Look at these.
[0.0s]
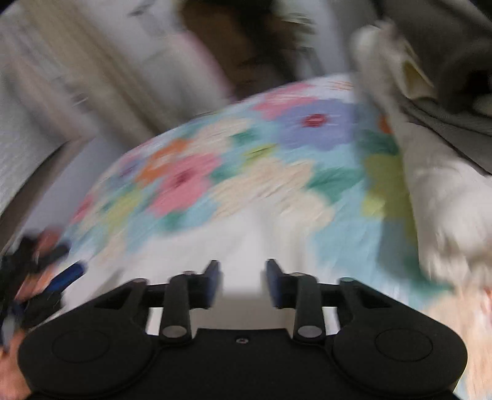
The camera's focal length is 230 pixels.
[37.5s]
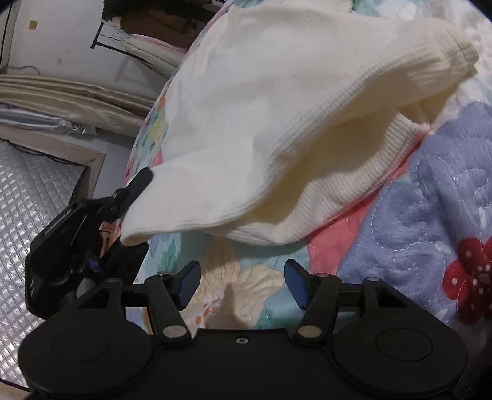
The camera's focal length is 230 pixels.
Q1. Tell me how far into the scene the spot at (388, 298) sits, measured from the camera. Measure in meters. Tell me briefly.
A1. Looks like 0.073m.

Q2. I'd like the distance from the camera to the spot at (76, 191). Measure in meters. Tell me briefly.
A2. Somewhere near 1.126m.

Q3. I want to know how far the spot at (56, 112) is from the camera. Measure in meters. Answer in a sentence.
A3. The spot at (56, 112) sits about 1.035m away.

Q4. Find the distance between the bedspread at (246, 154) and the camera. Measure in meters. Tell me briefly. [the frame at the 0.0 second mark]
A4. Somewhere near 0.369m.

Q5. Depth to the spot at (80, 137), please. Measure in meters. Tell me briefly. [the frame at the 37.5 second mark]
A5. 1.309m or so.

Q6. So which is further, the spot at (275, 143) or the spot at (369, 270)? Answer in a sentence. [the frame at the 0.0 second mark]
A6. The spot at (275, 143) is the more distant one.

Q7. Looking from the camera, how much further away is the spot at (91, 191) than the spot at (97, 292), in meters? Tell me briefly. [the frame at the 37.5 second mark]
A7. Around 1.168m, I think.

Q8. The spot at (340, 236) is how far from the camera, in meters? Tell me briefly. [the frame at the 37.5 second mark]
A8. Depth: 0.130m.

